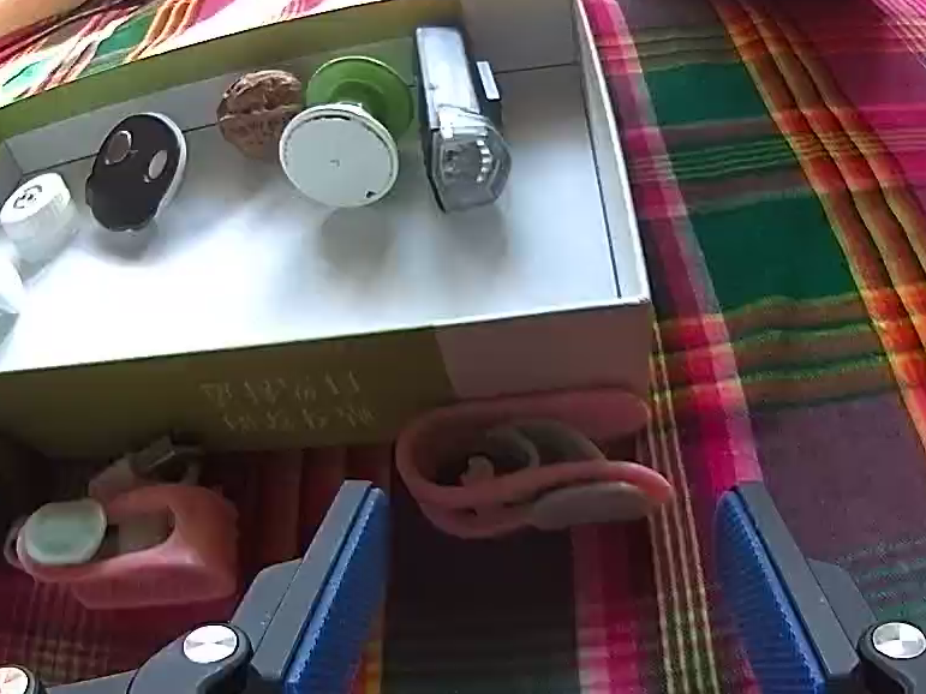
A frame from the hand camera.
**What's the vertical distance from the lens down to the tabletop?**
about 13.1 centimetres

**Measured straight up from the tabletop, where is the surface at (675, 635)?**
about 0.0 centimetres

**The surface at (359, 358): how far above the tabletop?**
about 3.4 centimetres

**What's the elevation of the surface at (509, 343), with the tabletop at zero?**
about 3.4 centimetres

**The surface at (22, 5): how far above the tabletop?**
about 1.6 centimetres

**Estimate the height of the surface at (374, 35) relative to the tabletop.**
about 2.5 centimetres

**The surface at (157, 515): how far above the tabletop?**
about 1.8 centimetres

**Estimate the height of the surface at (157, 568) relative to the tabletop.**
about 1.9 centimetres

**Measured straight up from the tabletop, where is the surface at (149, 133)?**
about 2.4 centimetres

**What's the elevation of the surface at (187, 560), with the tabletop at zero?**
about 1.8 centimetres

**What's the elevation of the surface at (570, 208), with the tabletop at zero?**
about 0.0 centimetres

